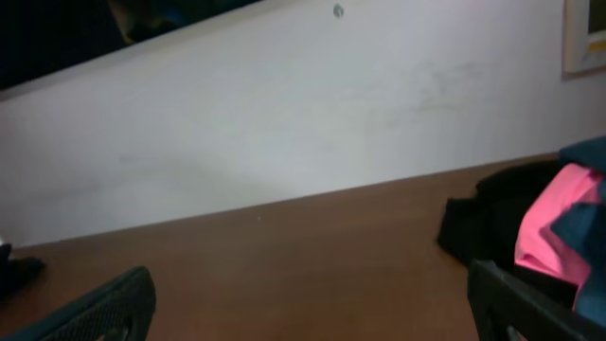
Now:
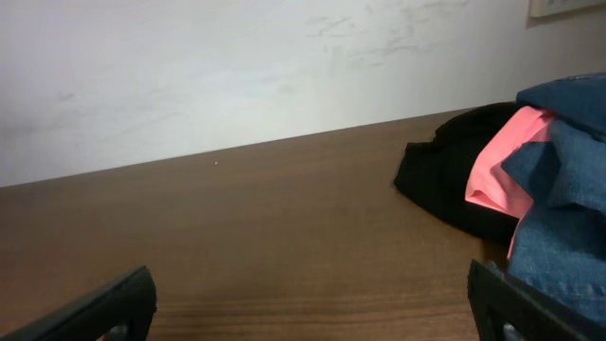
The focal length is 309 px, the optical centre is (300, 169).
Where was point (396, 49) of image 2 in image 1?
[430, 108]
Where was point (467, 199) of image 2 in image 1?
[517, 262]
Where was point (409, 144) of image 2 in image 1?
[449, 200]
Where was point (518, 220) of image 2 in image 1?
[577, 287]
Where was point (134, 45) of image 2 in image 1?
[191, 113]
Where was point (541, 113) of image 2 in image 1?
[588, 171]
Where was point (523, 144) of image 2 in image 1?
[572, 205]
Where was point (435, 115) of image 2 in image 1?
[472, 168]
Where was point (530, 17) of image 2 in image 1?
[565, 72]
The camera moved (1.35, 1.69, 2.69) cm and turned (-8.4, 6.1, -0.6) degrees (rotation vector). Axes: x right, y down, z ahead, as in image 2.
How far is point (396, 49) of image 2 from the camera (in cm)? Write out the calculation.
Same point in image 1: (430, 108)
Lens distortion: small
With the camera's turn undone = (430, 108) rotated by (8.4, -6.1, 0.6) degrees = (398, 64)
Parallax in y = 64 - 49 = 15 px
Pixels from centre = 64 - 169 = -105 px
Depth = (focal length * move down - pixels from centre * move ahead) / parallax = (309 * 1.69 - (-105) * 2.69) / 15 = (522.21 - (-282.45)) / 15 = 804.66 / 15 = 53.6 cm
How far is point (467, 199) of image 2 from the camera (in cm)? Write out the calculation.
Same point in image 1: (517, 262)
Lens distortion: small
With the camera's turn undone = (517, 262) rotated by (8.4, -6.1, 0.6) degrees = (465, 212)
Parallax in y = 212 - 199 = 13 px
Pixels from centre = 212 - 169 = 43 px
Depth = (focal length * move down - pixels from centre * move ahead) / parallax = (309 * 1.69 - 43 * 2.69) / 13 = (522.21 - 115.67) / 13 = 406.54 / 13 = 31.3 cm
